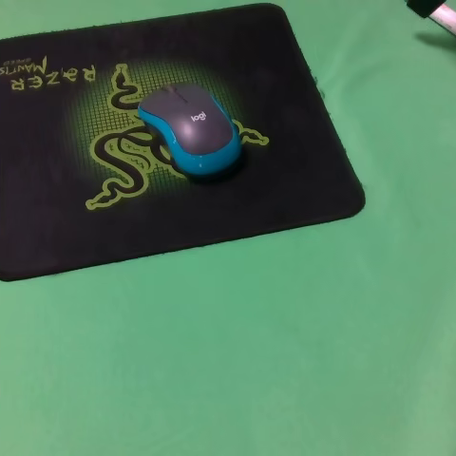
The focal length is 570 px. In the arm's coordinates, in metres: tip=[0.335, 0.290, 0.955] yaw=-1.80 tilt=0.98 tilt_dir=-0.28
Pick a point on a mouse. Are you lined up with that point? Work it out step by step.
Mouse: pixel (191, 128)
Spot straight below the gripper: below the image
Gap right in the image ~ 0.004 m
Gap up in the image ~ 0.246 m
Image right, in the arm's axes = (cos(yaw), sin(yaw)) = (cos(-1.80), sin(-1.80)) = (-0.227, -0.974)
Image up, in the arm's axes = (-sin(yaw), cos(yaw)) = (0.974, -0.227)
Move = gap right * image right + gap up * image up = 0.004 * (-0.227, -0.974) + 0.246 * (0.974, -0.227) = (0.239, -0.060) m
Target = tip + move = (0.335, 0.290) + (0.239, -0.060) = (0.574, 0.230) m
Distance to move = sqrt(0.239**2 + (-0.060)**2) = 0.246 m
Lined up (within 0.02 m)? 0.246 >= 0.02, so no
